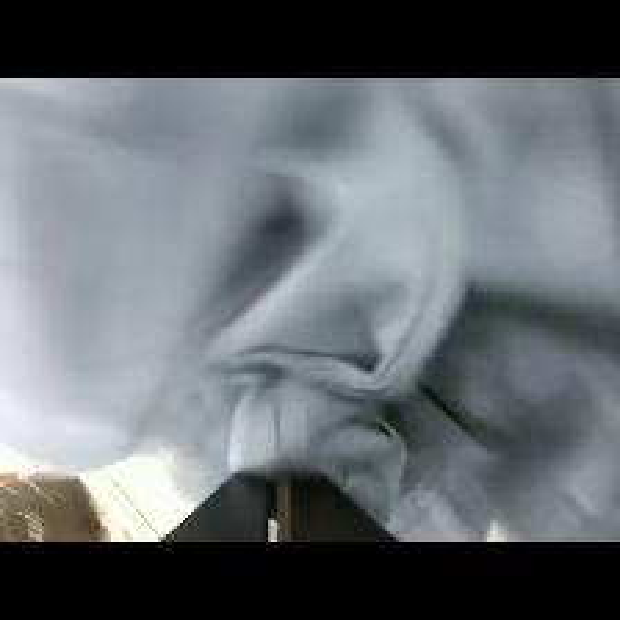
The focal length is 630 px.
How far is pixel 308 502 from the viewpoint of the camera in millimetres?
152

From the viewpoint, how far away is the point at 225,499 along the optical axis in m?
0.15

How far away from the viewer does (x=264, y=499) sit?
0.516ft
